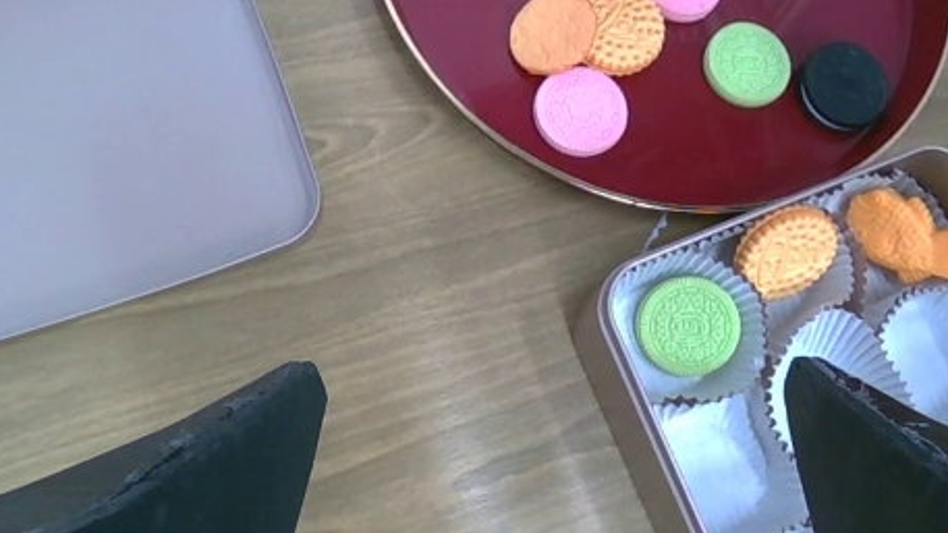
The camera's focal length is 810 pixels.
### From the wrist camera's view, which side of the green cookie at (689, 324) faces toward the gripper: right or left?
Left.

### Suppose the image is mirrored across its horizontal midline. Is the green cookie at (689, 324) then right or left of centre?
Right.

